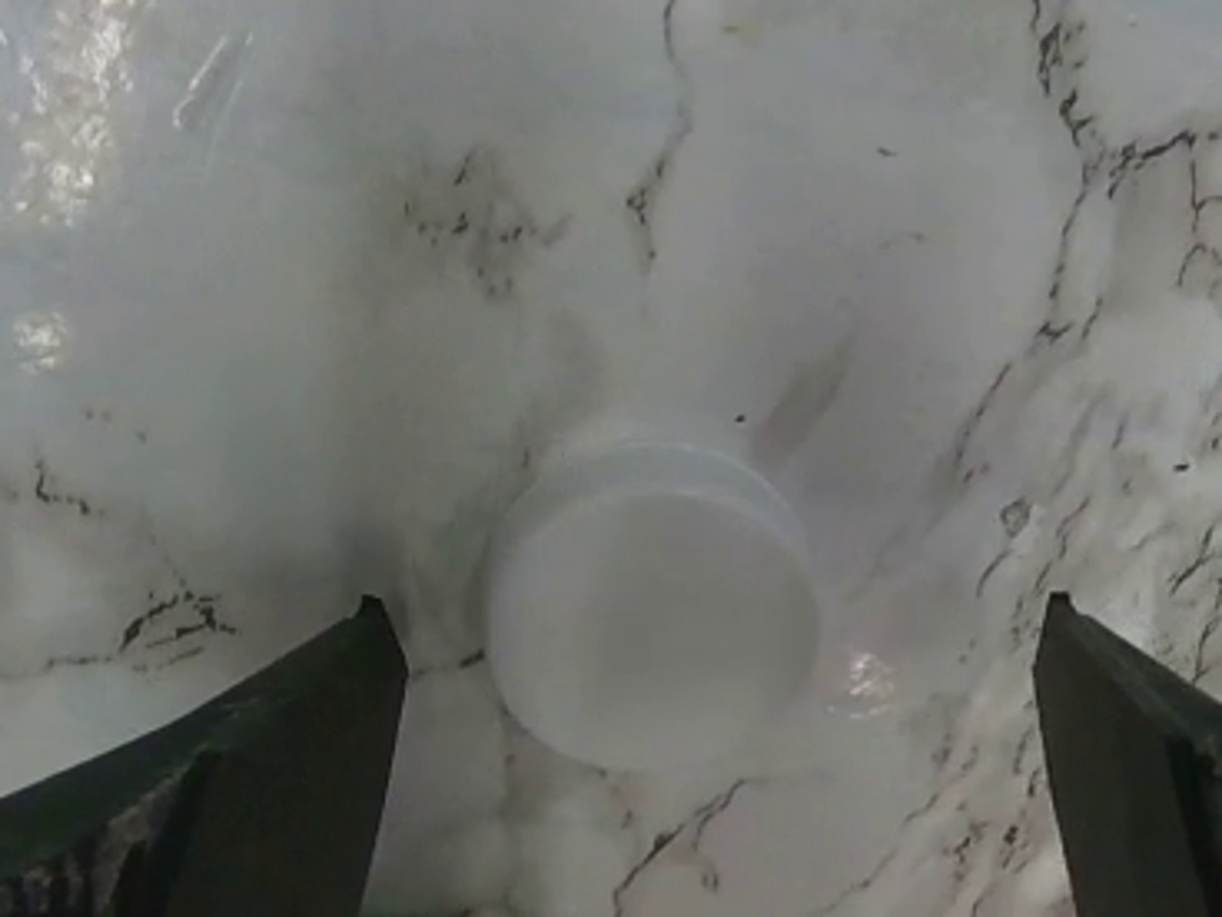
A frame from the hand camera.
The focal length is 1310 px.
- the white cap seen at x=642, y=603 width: 0.04 meters
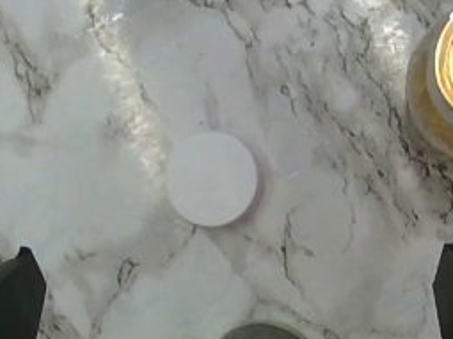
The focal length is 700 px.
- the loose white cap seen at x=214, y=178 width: 0.04 meters
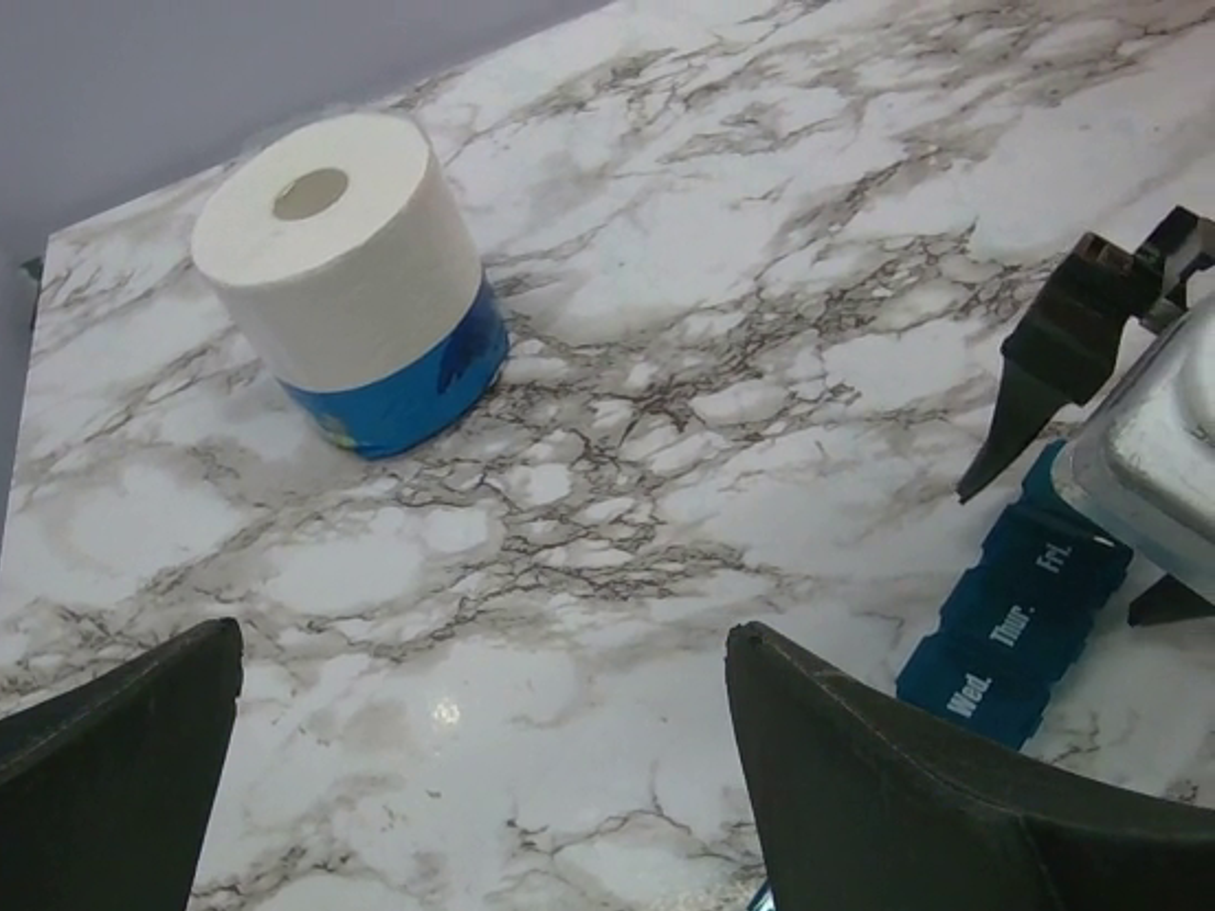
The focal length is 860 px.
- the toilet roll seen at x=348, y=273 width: 0.10 meters
